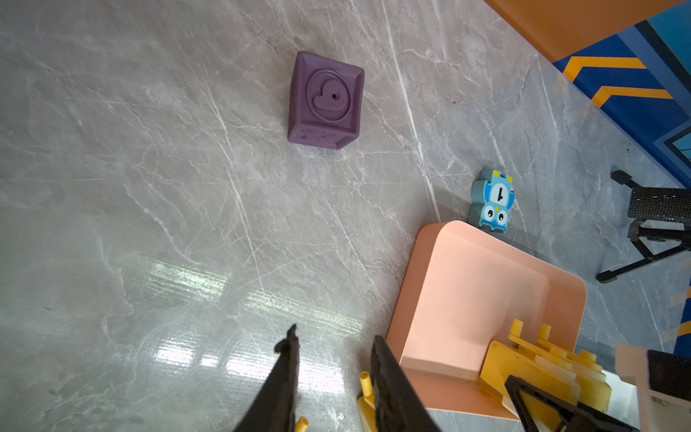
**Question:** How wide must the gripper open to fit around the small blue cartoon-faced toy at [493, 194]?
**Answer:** 2.2 inches wide.

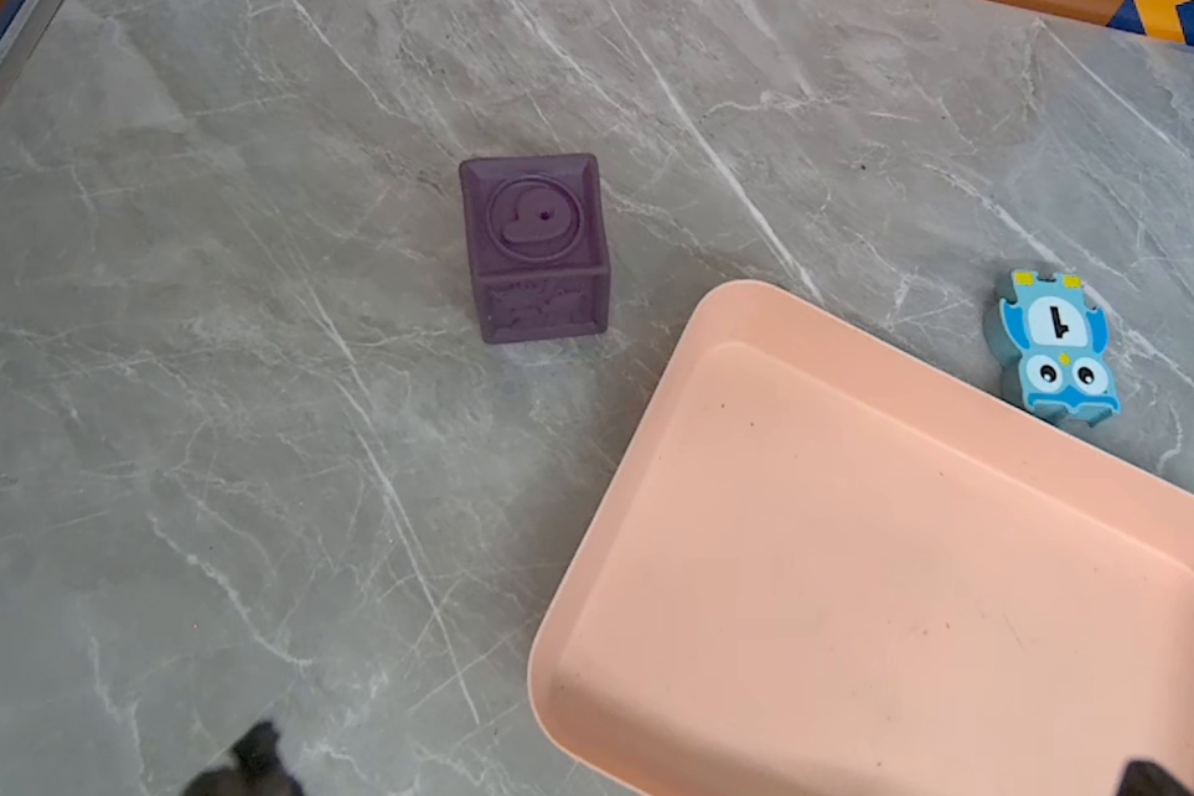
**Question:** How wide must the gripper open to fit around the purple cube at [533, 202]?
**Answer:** 2.1 inches wide.

